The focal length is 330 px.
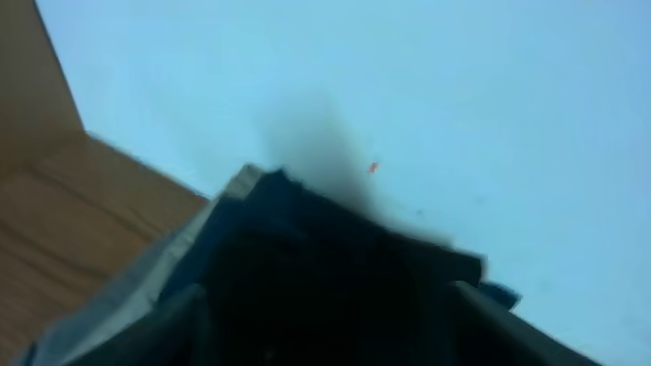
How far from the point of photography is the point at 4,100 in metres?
0.351

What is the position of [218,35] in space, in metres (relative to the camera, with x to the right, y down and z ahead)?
(-0.088, -0.118, 0.262)

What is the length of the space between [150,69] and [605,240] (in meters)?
0.400

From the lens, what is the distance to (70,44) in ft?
1.102

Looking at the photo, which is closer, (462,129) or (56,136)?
(462,129)

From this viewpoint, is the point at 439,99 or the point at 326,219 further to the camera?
the point at 326,219

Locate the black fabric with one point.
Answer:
[336, 253]

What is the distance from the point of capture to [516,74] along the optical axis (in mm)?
195

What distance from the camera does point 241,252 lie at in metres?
0.258

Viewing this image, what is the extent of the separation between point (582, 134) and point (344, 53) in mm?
159

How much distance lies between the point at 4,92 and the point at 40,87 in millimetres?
29

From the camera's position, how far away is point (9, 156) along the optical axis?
1.205 ft

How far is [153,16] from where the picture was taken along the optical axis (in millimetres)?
278

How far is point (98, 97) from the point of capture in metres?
0.368

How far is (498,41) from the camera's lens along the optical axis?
0.190 m

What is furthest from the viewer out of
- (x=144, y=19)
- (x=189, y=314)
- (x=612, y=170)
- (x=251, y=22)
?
(x=144, y=19)

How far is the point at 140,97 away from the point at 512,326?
14.78 inches

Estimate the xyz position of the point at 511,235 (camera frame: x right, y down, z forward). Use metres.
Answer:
(0.142, 0.040, 0.255)
